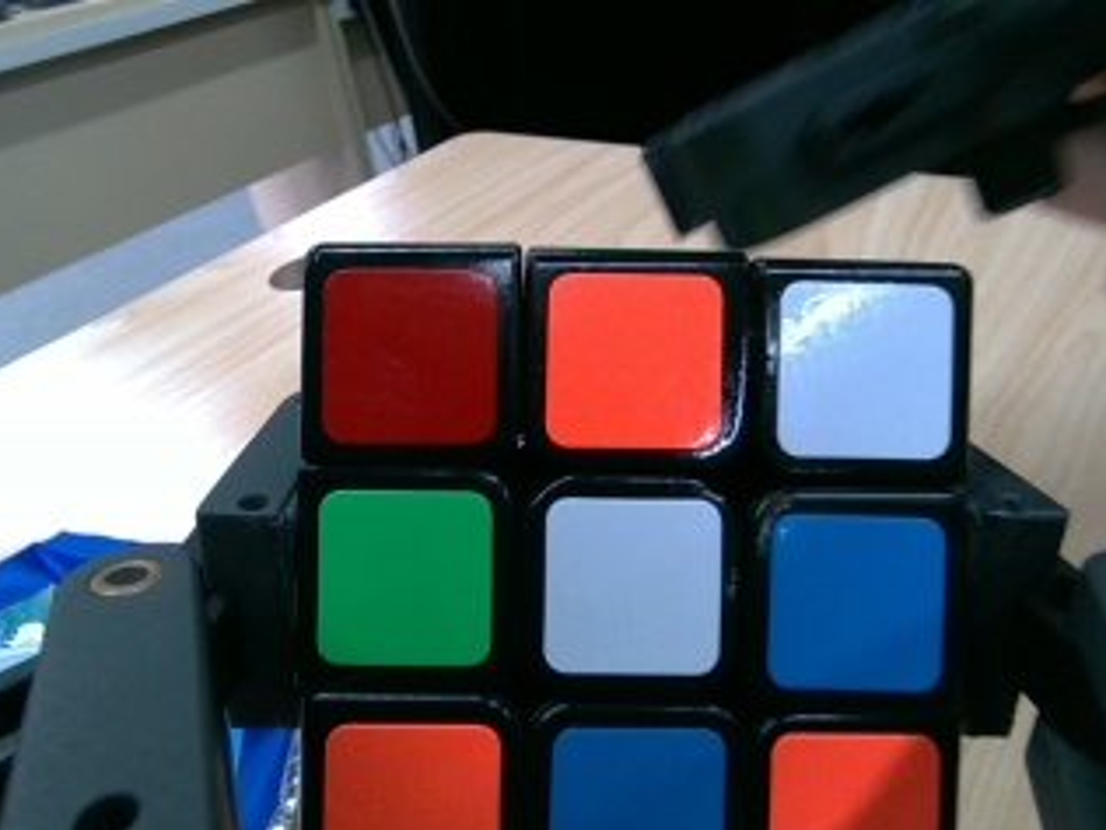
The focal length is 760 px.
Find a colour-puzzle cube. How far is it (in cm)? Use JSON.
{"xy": [635, 541], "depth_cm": 7.1}
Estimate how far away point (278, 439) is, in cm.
8.9
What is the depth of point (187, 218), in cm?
192.5
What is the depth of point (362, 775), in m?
0.07
